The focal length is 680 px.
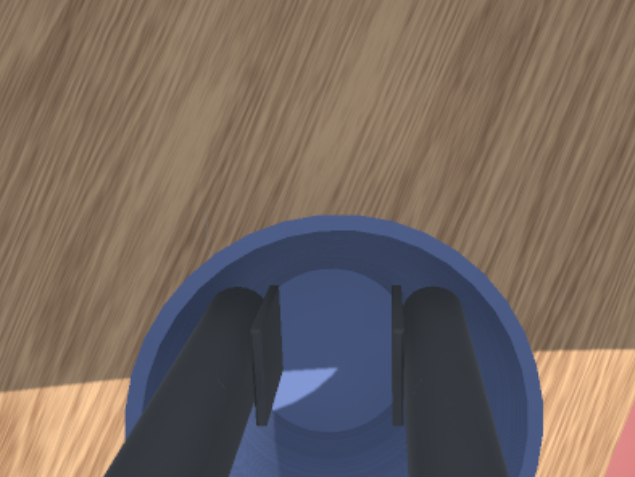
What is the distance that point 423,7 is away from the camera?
205 mm

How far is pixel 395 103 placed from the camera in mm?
206

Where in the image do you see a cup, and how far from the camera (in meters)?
(332, 413), 0.203 meters

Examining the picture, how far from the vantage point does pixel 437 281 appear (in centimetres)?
14.5

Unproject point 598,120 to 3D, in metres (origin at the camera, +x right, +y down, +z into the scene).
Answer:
(0.088, -0.037, 0.206)

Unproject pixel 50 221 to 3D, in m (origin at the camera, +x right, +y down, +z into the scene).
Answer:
(-0.078, -0.005, 0.207)

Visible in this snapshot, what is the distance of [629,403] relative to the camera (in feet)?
0.681

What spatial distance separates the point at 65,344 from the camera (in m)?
0.207

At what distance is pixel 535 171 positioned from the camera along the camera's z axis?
0.206 metres

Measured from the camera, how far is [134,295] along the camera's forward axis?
20.7cm

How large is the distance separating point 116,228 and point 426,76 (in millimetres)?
104

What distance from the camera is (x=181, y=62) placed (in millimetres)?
206
